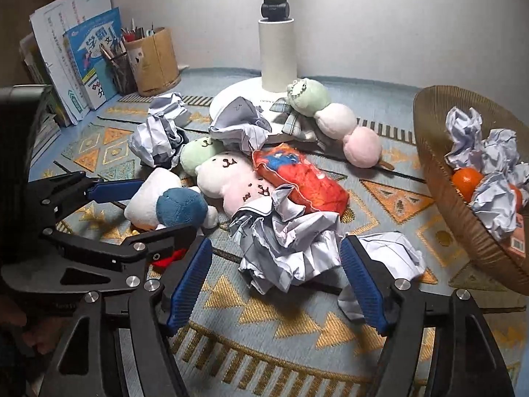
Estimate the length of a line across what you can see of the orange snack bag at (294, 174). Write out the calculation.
Real size: about 8.0 cm
Endpoints: (265, 151), (343, 214)
Size in the image = sqrt((343 - 265)^2 + (214 - 151)^2) = 100 px
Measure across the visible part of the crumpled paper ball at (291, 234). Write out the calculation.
Real size: about 6.4 cm
Endpoints: (242, 258), (337, 213)
Size in the image = sqrt((337 - 242)^2 + (258 - 213)^2) = 105 px
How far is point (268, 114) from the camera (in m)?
0.255
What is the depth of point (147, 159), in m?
0.188
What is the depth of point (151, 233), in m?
0.120
